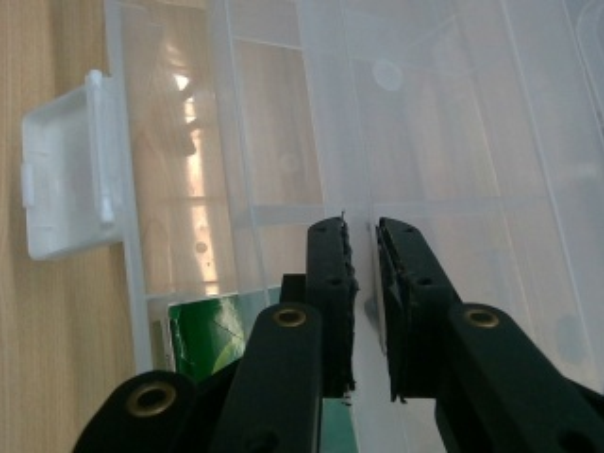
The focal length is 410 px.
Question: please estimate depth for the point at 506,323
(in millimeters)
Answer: about 66 millimeters

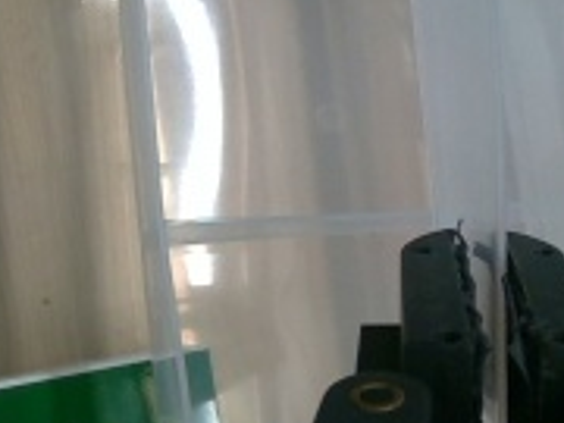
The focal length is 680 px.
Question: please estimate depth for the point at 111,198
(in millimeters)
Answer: about 284 millimeters

